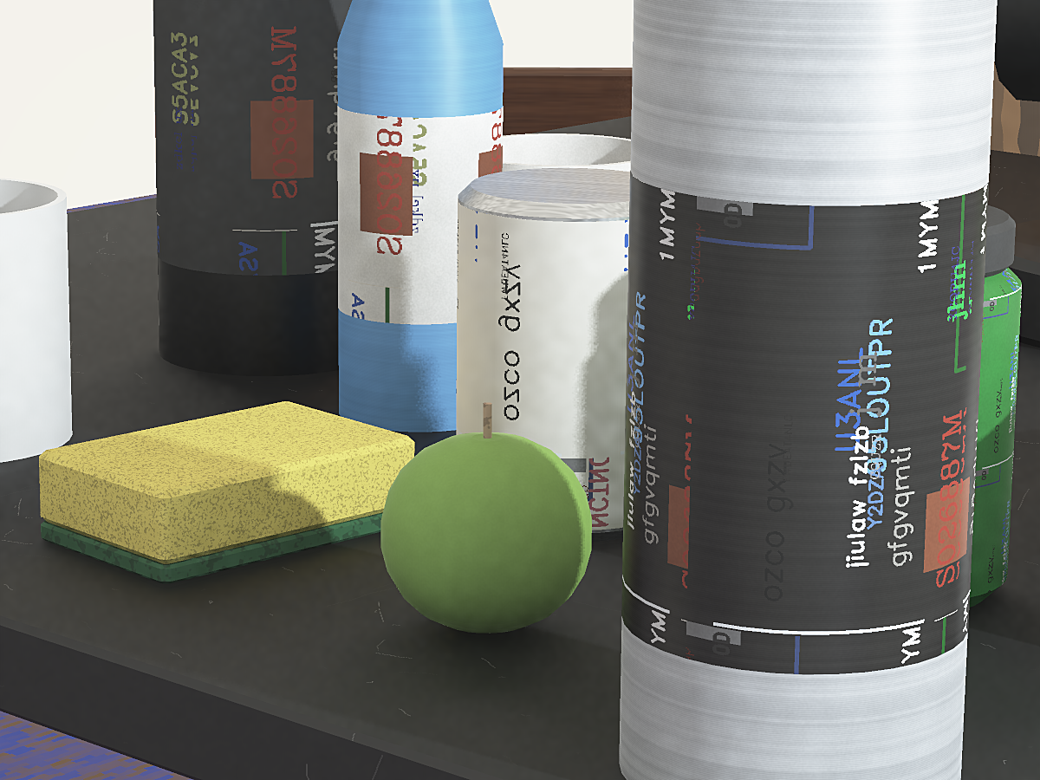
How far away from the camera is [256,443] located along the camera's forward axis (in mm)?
1011

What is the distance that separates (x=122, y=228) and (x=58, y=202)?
415 mm

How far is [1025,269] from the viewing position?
50.55 inches

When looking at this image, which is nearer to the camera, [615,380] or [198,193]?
[615,380]

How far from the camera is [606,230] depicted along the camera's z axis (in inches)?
38.71

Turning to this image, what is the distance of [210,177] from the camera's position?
3.973ft

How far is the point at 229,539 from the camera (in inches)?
38.35

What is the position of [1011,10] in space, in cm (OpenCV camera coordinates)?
(19.9, -15.3, 127.5)

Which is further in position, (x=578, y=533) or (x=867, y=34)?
(x=578, y=533)

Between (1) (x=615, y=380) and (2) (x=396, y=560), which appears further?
(1) (x=615, y=380)

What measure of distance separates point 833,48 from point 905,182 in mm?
37

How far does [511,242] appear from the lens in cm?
98.8

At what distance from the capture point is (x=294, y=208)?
1.21 metres

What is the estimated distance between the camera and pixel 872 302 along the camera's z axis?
0.74m

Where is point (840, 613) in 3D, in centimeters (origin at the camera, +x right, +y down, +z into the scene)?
(7.7, 5.4, 75.9)

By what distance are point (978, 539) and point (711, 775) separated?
0.19 m

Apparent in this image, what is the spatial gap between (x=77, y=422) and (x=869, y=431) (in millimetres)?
471
